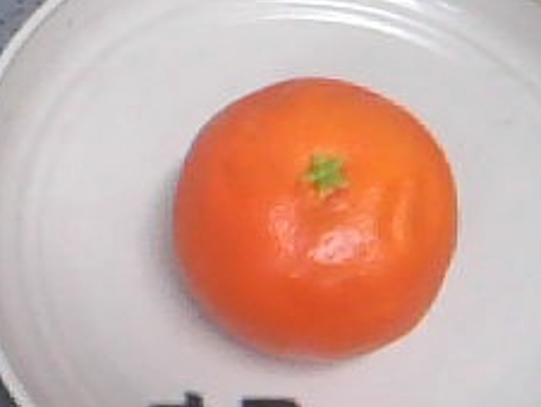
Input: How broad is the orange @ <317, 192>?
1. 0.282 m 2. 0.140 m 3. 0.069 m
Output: 3
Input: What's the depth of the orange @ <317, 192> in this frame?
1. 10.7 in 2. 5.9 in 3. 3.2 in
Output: 1
